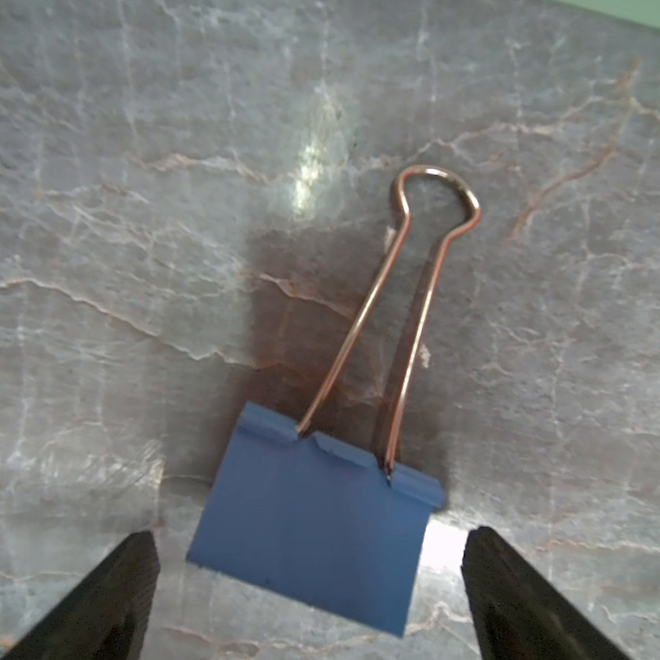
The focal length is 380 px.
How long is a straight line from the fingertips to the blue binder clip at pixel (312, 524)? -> Estimated at 1.5 centimetres.
